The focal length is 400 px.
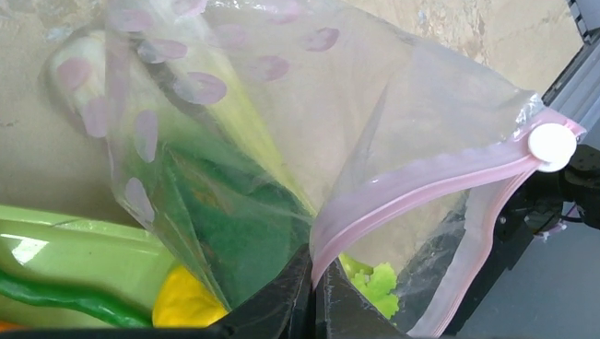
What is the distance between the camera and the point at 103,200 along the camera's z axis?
340 mm

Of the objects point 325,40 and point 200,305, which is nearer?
point 200,305

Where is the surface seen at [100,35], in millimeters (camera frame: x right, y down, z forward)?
(-150, -101, 319)

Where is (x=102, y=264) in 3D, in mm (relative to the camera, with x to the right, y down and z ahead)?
(-160, 78, 337)

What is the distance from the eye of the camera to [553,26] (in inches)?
21.68

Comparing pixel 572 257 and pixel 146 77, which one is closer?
pixel 146 77

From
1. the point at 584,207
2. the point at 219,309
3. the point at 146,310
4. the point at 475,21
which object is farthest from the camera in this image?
the point at 475,21

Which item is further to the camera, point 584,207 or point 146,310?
point 584,207

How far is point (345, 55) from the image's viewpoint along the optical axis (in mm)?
364

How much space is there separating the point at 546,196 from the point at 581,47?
0.269 meters

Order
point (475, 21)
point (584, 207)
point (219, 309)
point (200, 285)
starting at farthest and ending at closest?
point (475, 21)
point (584, 207)
point (200, 285)
point (219, 309)

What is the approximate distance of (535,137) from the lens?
140 mm

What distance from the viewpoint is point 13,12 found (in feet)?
1.033

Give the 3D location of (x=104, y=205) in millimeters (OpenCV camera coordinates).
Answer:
(-159, 30, 341)

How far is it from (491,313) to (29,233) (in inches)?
20.72

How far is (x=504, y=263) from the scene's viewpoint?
0.517 m

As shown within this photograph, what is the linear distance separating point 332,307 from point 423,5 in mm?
451

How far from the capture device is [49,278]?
32.2 centimetres

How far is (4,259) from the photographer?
0.310 m

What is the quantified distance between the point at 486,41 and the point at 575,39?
0.196 meters

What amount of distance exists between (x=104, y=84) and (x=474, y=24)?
0.423 metres

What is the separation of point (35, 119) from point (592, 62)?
2.351 feet

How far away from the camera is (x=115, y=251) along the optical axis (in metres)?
0.340
